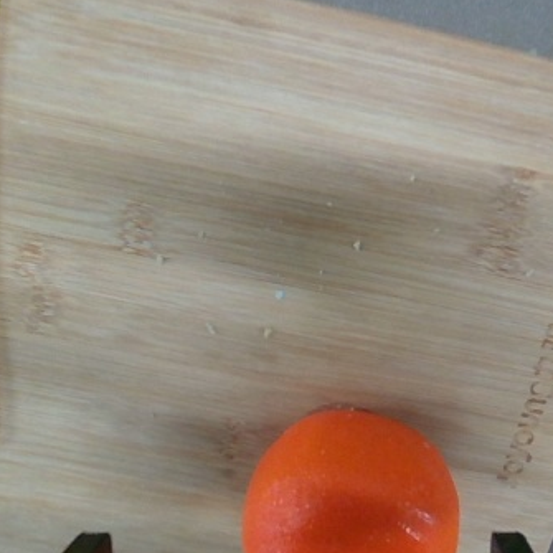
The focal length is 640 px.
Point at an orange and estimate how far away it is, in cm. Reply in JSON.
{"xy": [350, 507], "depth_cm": 19.5}
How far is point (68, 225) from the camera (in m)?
0.220
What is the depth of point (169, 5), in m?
0.197
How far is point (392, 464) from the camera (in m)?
0.204
